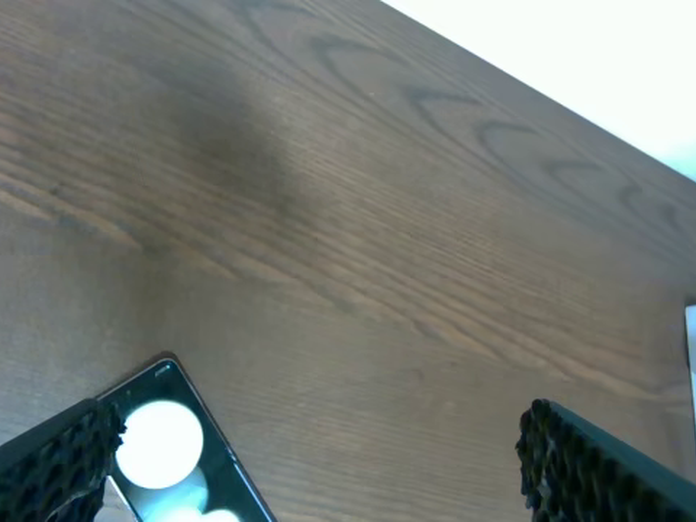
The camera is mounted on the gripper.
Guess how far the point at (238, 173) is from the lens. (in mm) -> 391
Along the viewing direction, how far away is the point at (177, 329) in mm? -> 338
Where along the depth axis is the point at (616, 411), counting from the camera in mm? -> 530
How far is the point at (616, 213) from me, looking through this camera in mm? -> 622
